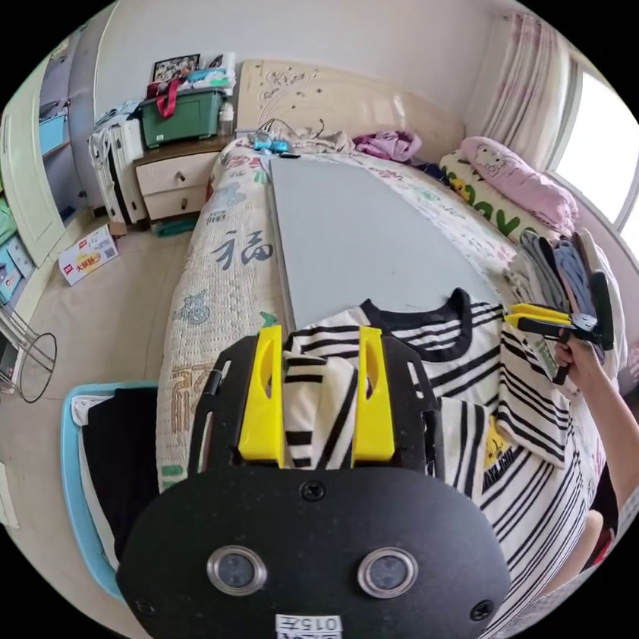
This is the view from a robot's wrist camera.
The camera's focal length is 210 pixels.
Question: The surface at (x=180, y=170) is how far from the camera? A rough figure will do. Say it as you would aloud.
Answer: one hundred two centimetres

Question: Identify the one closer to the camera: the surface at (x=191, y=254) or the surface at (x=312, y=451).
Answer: the surface at (x=312, y=451)

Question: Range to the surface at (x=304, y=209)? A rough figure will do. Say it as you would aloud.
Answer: fifty-seven centimetres

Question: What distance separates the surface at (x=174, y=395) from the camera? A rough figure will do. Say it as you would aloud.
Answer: twenty-five centimetres

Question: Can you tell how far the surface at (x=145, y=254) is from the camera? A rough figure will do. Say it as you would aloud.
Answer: one hundred twenty-one centimetres

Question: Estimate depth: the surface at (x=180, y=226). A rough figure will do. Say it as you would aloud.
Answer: one hundred thirty-five centimetres

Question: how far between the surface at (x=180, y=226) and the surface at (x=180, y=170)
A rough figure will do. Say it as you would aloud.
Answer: forty-five centimetres

